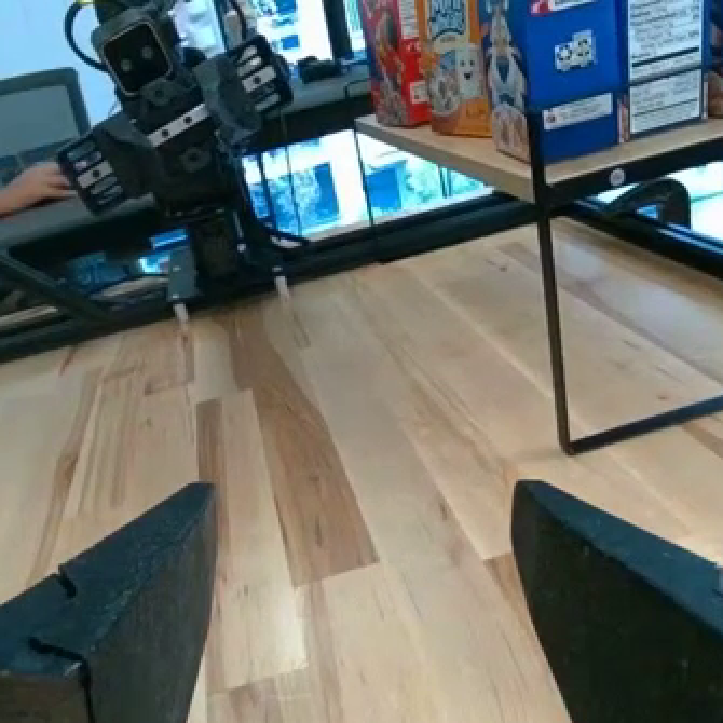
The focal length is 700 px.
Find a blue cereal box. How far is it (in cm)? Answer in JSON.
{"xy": [549, 42], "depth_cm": 31.4}
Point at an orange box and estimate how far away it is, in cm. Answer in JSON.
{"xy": [454, 67], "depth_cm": 44.2}
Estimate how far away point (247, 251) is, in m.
0.74
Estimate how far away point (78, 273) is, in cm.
109.1
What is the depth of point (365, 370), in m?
0.53
